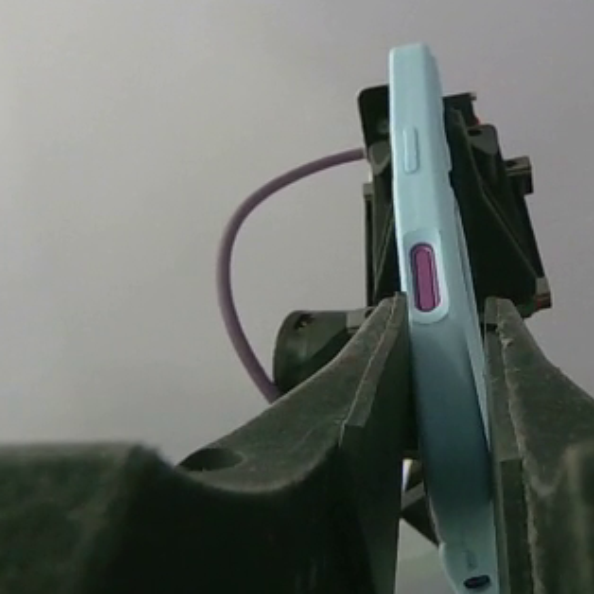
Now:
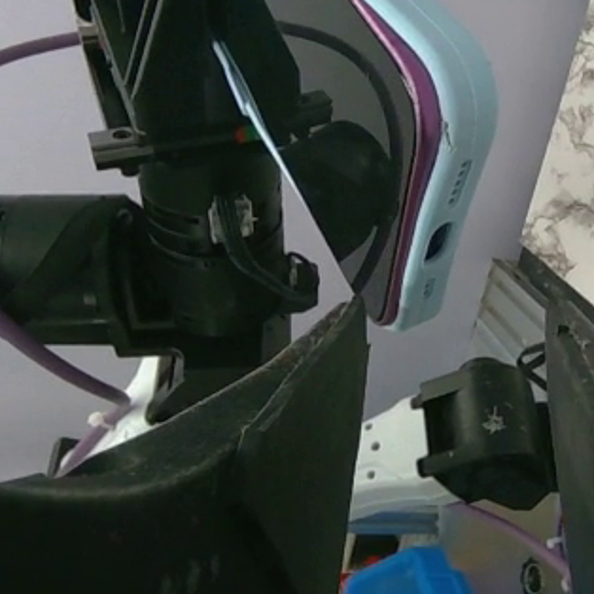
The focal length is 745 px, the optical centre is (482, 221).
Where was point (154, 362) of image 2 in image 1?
hidden
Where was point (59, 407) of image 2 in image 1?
hidden
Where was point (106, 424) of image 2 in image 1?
hidden
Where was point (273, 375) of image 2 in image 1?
on the gripper
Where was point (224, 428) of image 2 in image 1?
on the gripper
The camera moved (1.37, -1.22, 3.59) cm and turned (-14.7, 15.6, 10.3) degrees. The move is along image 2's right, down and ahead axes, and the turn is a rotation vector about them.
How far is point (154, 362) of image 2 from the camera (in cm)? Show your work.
Same point in image 1: hidden, so can't triangulate
Depth by eye ≈ 39.3 cm
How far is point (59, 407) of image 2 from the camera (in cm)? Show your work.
Same point in image 1: hidden, so can't triangulate
Depth by eye ≈ 68.7 cm
